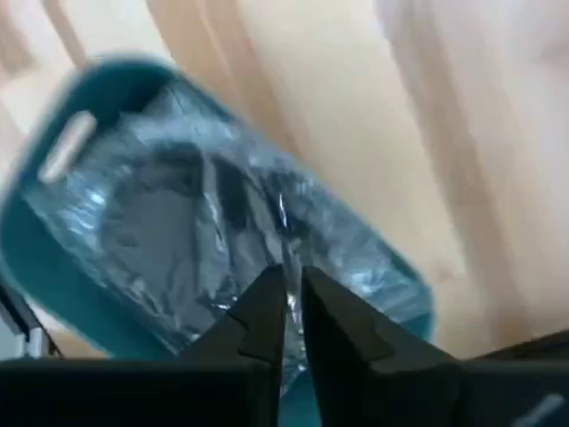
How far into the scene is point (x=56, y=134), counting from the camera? 0.127 meters
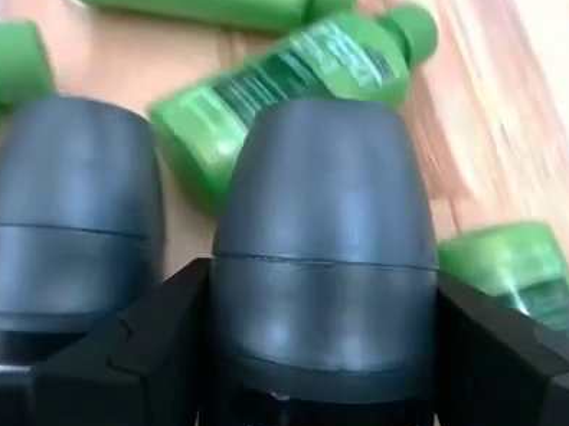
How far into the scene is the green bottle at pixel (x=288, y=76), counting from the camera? 0.134 meters
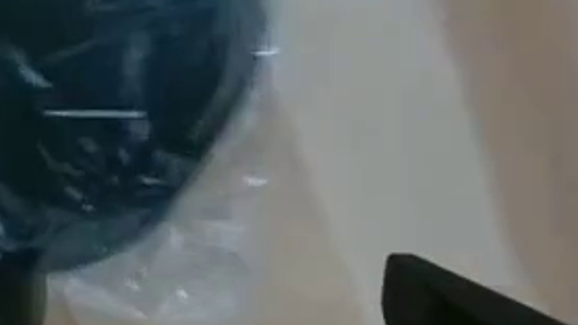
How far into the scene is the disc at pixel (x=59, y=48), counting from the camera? 0.142 meters
